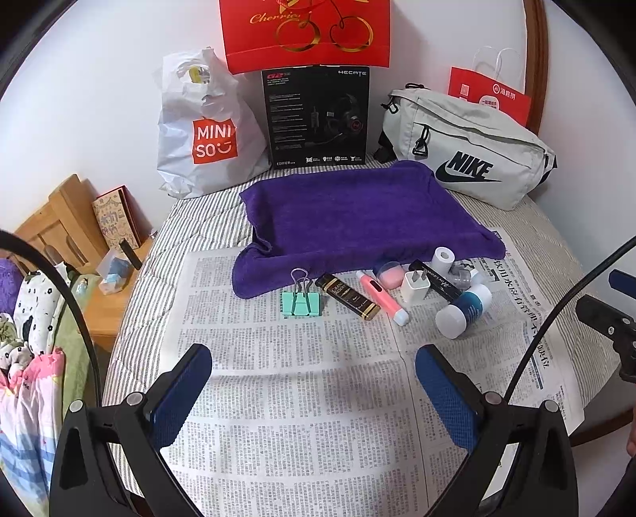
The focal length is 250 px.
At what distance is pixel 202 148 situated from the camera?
37.0cm

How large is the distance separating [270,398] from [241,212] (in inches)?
12.58

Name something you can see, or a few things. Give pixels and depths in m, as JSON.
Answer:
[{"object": "newspaper", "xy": [286, 358], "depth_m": 0.238}]

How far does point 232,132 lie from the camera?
13.98 inches

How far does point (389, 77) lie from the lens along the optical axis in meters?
0.41

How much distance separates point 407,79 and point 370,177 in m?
0.31

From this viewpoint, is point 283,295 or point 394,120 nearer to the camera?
point 283,295

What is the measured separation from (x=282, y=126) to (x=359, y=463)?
0.55 metres

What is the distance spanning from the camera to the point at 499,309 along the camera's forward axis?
254mm

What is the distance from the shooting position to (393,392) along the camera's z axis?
0.673ft

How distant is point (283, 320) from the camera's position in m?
0.27

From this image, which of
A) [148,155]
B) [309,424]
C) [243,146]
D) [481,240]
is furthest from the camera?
[148,155]

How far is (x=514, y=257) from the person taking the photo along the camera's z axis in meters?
0.30

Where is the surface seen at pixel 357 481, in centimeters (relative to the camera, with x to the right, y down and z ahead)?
(3.7, 17.9, 15.6)

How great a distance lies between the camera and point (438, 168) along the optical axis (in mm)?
410

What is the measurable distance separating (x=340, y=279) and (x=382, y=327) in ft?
0.27

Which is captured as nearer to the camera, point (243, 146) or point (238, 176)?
point (243, 146)

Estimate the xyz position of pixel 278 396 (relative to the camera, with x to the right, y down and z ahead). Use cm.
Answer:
(-3.3, 11.3, 20.8)
